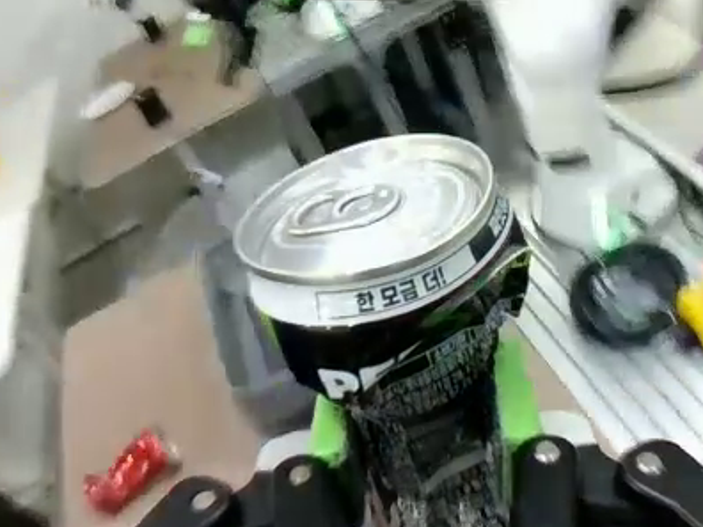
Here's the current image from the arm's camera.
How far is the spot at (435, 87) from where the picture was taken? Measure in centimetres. 231.8 cm
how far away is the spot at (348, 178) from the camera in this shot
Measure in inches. 5.1 in
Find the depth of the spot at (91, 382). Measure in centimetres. 87.0 cm
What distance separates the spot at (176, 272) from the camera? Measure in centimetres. 97.9 cm
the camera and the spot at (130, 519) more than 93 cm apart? no
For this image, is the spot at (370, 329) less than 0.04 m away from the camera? no
